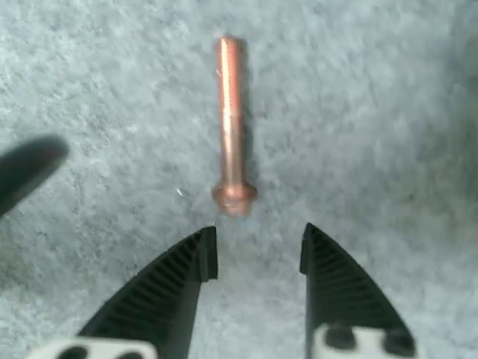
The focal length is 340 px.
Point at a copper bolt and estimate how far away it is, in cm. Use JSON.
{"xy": [230, 127], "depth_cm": 14.6}
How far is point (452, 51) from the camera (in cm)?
13.3
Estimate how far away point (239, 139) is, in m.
0.150
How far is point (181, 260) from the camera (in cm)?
10.9
